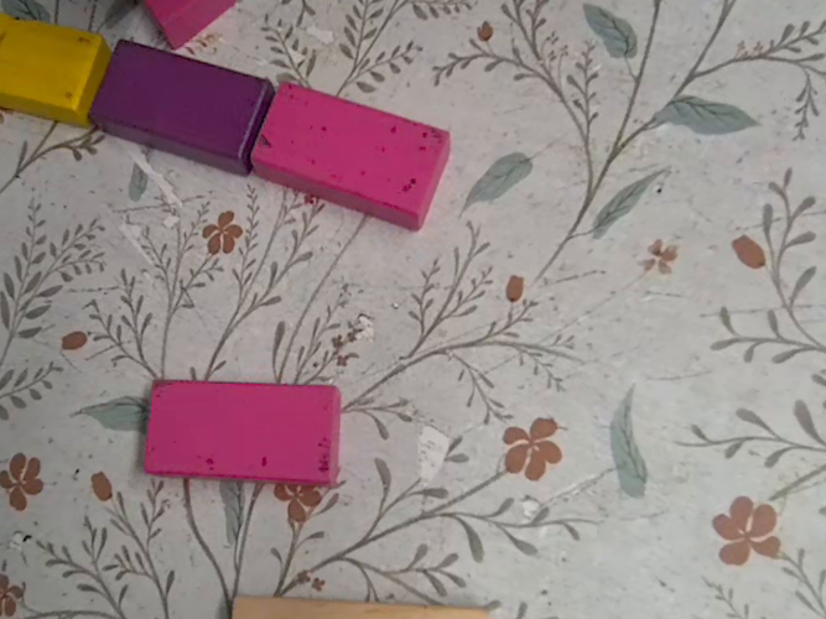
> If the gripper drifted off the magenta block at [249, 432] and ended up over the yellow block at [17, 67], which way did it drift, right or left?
left
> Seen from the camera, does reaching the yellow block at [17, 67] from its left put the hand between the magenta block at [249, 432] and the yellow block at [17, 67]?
no
